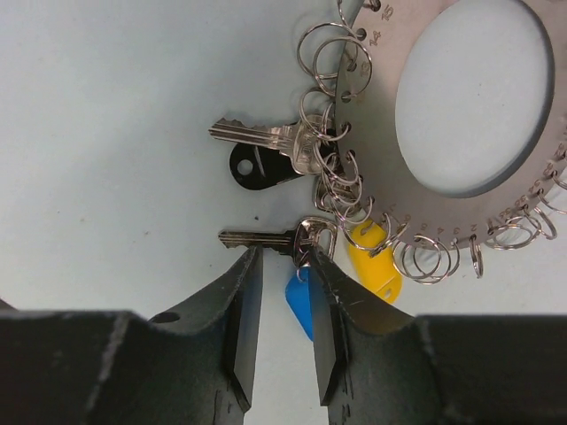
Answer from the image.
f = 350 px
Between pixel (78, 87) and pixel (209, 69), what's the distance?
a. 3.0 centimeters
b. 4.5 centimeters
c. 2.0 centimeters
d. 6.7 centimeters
b

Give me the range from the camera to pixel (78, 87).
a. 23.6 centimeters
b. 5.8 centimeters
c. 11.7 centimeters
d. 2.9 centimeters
c

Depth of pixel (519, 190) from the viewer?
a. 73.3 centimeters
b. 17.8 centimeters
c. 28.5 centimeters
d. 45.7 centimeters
b

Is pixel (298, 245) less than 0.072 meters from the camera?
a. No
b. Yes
a

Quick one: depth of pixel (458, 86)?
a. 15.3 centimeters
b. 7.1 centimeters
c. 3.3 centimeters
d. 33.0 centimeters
a

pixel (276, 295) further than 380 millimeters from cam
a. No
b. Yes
a

